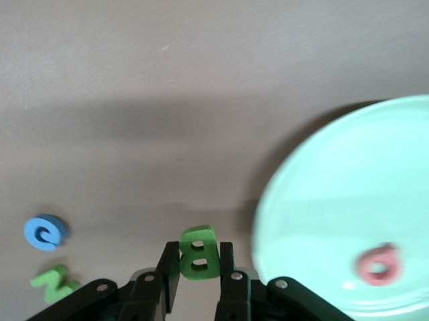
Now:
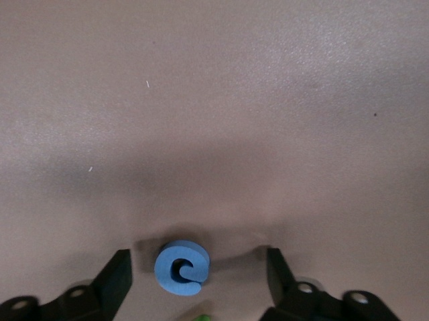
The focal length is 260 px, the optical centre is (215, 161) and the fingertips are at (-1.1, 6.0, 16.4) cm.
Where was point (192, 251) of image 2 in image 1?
[49, 223]
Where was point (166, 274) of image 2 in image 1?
[32, 234]
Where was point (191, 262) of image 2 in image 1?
[48, 230]
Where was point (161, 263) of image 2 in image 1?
[29, 227]
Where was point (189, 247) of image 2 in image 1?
[47, 220]
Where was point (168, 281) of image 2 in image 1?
[33, 239]
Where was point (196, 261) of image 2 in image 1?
[51, 230]
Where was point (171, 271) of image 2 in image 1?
[35, 233]
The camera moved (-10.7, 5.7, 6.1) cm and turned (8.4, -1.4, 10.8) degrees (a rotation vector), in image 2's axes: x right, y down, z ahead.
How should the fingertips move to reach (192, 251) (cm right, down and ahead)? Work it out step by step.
Same point in image 1: (49, 223)
Lens distortion: small
Corrected for the turn = (49, 223) rotated by (-8.4, 1.4, -10.8) degrees = (67, 295)
Parallax in x = 67 - 192 = -125 px
Pixels from centre = 67 - 215 = -148 px
Depth = (focal length * move right - pixels from centre * move ahead) / parallax = (260 * (-10.7) - (-148) * 6.1) / (-125) = (-2782 - (-902.8)) / (-125) = -1879.2 / (-125) = 15.0 cm
Right of the camera = (x - centre x) * depth / focal length = (192 - 215) * 15.0 / 260 = -1.3 cm
Down from the camera = (y - centre y) * depth / focal length = (251 - 161) * 15.0 / 260 = 5.2 cm
From the fingertips = (right, down, depth) - fingertips = (-1.3, 5.2, 15.0) - (-1.1, 6.0, 16.4) = (-0.2, -0.8, -1.4) cm
Between the fingers? yes
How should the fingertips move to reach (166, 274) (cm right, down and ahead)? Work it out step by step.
Same point in image 1: (32, 234)
Lens distortion: small
Corrected for the turn = (32, 234) rotated by (-8.4, 1.4, -10.8) degrees = (51, 310)
Parallax in x = 51 - 166 = -115 px
Pixels from centre = 51 - 215 = -164 px
Depth = (focal length * move right - pixels from centre * move ahead) / parallax = (260 * (-10.7) - (-164) * 6.1) / (-115) = (-2782 - (-1000.4)) / (-115) = -1781.6 / (-115) = 15.5 cm
Right of the camera = (x - centre x) * depth / focal length = (166 - 215) * 15.5 / 260 = -2.9 cm
Down from the camera = (y - centre y) * depth / focal length = (274 - 161) * 15.5 / 260 = 6.7 cm
From the fingertips = (right, down, depth) - fingertips = (-2.9, 6.7, 15.5) - (-1.1, 6.0, 16.4) = (-1.8, 0.7, -0.9) cm
Between the fingers? yes
